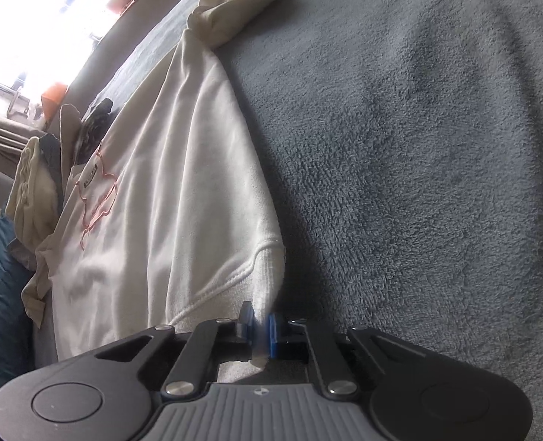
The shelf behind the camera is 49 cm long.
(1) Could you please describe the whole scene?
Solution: A beige garment with some reddish-orange marks lies on a large dark grey cloth, and a black gripper at the bottom of the view is pinching its edge. Some other items are partly visible in the cluttered upper left corner.
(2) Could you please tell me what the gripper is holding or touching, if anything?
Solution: The gripper is holding a fold of beige fabric.
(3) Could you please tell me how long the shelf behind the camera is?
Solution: The shelf behind the camera is 49 cm long.
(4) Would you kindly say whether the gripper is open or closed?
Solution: The gripper appears closed, with its jaws pinched together on something.
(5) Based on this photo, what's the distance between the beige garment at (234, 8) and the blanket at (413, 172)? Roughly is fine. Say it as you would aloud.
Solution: thirty-one centimetres
